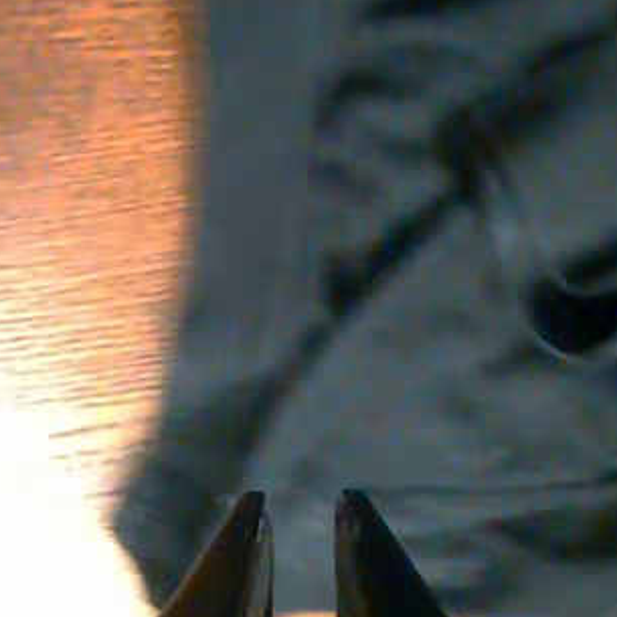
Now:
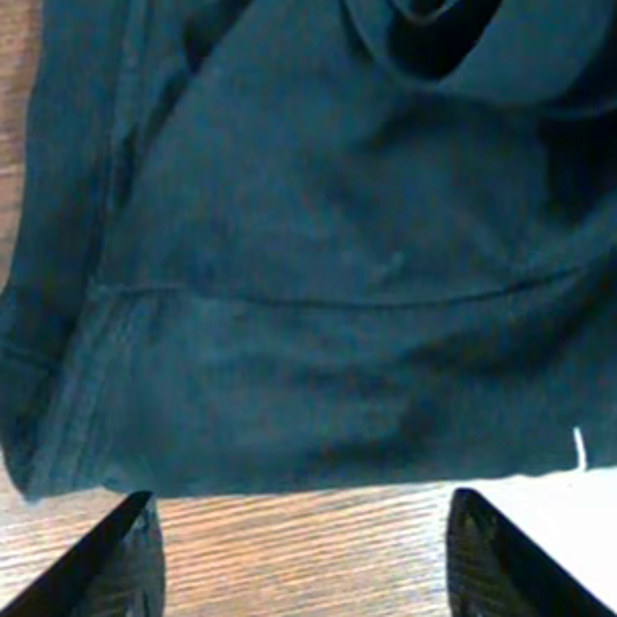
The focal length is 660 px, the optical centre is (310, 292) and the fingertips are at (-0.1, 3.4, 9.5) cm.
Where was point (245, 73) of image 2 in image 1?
[387, 324]
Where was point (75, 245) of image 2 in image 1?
[220, 442]
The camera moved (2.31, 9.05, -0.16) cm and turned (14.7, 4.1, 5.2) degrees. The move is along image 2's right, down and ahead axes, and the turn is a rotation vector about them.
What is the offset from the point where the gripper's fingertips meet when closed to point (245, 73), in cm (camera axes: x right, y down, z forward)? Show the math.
Match in image 1: (387, 324)
Lens distortion: small
Corrected for the turn = (387, 324) rotated by (-14.7, -4.1, -5.2) degrees = (352, 493)
Disparity in y = 493 - 73 = 420 px
Pixels from centre = 493 - 292 = 201 px
Depth = (focal length * move down - pixels from centre * move ahead) / disparity = (660 * 9.05 - 201 * (-0.16)) / 420 = (5973 - (-32.16)) / 420 = 6005.16 / 420 = 14.3 cm
Right of the camera = (x - centre x) * depth / focal length = (245 - 310) * 14.3 / 660 = -1.4 cm
Down from the camera = (y - centre y) * depth / focal length = (73 - 292) * 14.3 / 660 = -4.7 cm
Offset = (right, down, depth) - fingertips = (-1.4, -4.7, 14.3) - (-0.1, 3.4, 9.5) = (-1.3, -8.1, 4.8) cm
Is that point where the fingertips would close? no
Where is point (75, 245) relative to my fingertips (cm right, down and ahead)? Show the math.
Match in image 1: (220, 442)
Lens distortion: small
Corrected for the turn = (220, 442) rotated by (-14.7, -4.1, -5.2) degrees = (183, 650)
Disparity in y = 650 - 245 = 405 px
Pixels from centre = 650 - 292 = 358 px
Depth = (focal length * move down - pixels from centre * move ahead) / disparity = (660 * 9.05 - 358 * (-0.16)) / 405 = (5973 - (-57.28)) / 405 = 6030.28 / 405 = 14.9 cm
Right of the camera = (x - centre x) * depth / focal length = (75 - 310) * 14.9 / 660 = -5.3 cm
Down from the camera = (y - centre y) * depth / focal length = (245 - 292) * 14.9 / 660 = -1.1 cm
Offset = (right, down, depth) - fingertips = (-5.3, -1.1, 14.9) - (-0.1, 3.4, 9.5) = (-5.2, -4.5, 5.4) cm
Is that point where the fingertips would close? no
